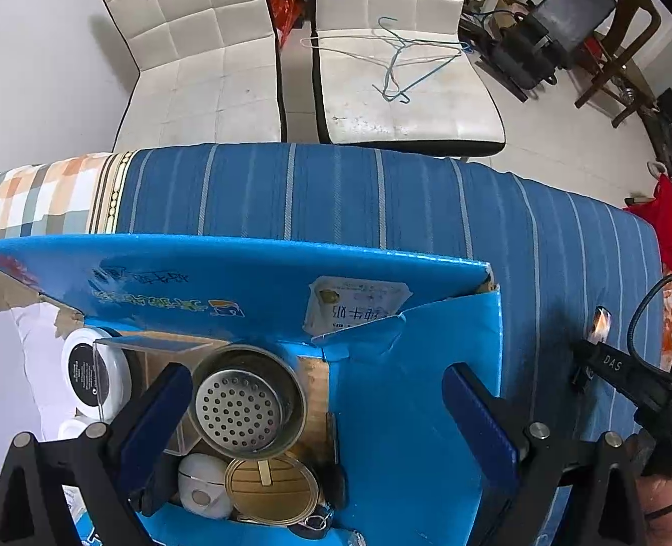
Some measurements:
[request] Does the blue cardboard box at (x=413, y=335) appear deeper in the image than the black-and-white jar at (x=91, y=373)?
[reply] No.
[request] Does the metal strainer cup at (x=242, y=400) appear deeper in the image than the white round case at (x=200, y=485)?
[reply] No.
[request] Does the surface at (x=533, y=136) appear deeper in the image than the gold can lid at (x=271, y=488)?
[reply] Yes.
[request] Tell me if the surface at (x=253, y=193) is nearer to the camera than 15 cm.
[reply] No.
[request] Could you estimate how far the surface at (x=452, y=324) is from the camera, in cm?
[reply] 11.8
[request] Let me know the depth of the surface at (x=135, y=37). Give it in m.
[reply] 0.499
